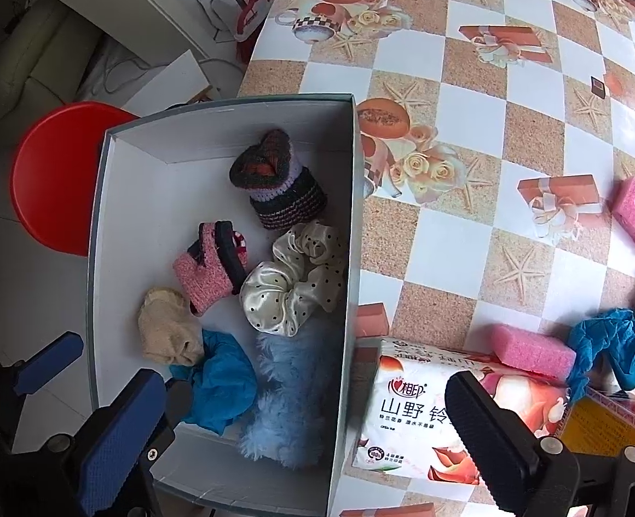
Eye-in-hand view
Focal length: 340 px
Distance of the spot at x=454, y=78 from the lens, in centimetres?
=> about 27.0 centimetres
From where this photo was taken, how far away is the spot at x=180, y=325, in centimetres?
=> about 24.6 centimetres
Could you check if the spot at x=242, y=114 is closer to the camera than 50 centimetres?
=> yes
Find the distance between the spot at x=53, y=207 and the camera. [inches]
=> about 20.0 inches
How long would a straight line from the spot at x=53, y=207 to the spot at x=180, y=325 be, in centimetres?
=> about 51.0 centimetres
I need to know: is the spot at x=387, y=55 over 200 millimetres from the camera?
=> yes
